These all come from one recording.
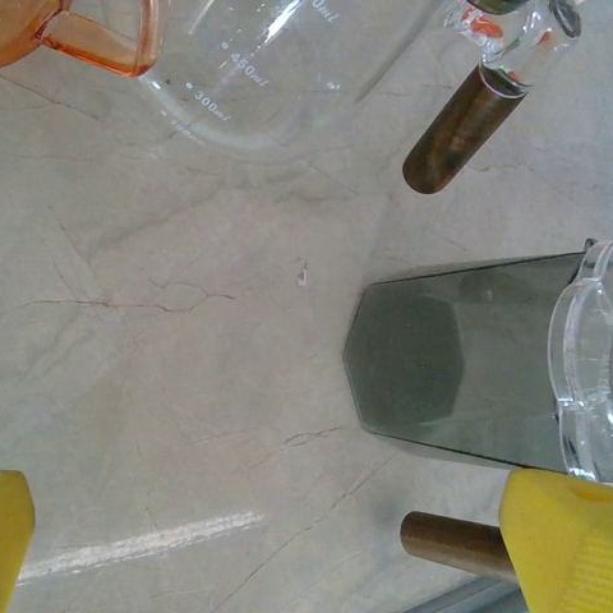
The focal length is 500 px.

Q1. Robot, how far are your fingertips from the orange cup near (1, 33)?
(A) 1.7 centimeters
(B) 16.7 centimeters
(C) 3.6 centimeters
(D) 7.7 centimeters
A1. (B)

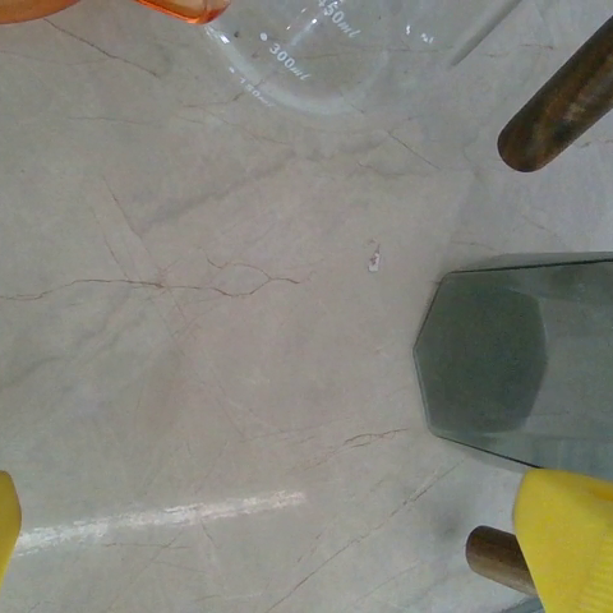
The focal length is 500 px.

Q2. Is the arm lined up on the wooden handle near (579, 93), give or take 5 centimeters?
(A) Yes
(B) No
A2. (B)

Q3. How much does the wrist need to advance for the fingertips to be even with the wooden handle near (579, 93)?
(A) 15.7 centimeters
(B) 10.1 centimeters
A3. (B)

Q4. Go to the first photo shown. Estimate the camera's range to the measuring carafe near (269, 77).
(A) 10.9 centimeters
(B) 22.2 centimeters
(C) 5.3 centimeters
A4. (B)

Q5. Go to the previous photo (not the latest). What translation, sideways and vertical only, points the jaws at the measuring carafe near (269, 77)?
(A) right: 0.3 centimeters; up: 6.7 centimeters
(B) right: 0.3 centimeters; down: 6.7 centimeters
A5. (A)

